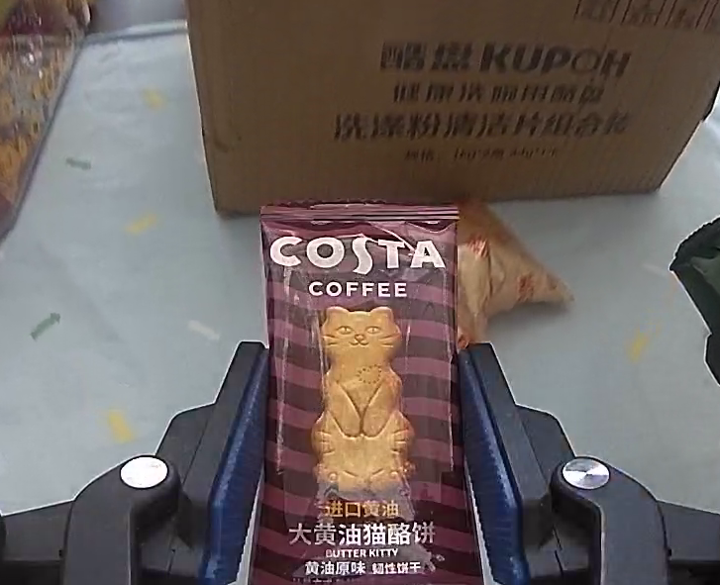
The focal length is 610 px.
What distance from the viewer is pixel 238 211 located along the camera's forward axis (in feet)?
0.870

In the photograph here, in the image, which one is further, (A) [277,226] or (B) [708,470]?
(B) [708,470]

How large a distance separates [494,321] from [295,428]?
15.1cm

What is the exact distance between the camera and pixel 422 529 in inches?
4.20

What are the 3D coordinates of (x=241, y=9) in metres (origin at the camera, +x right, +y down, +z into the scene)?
(-0.039, -0.091, 0.179)

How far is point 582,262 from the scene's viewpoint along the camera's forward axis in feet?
0.880

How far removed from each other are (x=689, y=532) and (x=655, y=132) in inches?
9.08

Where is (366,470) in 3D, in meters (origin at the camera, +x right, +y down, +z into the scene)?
(0.001, 0.034, 0.111)

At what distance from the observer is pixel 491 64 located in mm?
211

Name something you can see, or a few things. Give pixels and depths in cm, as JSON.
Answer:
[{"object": "maroon Costa biscuit packet", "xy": [360, 405], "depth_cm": 11.7}]

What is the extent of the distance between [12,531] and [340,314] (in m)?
0.076

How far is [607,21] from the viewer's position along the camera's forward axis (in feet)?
0.644

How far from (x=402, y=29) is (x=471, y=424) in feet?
0.473

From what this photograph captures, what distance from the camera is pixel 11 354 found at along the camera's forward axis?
0.221 m

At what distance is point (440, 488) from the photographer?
0.363 ft

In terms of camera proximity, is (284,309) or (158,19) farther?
(158,19)

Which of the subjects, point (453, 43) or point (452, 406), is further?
point (453, 43)

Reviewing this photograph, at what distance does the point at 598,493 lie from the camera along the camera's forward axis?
2.94 inches
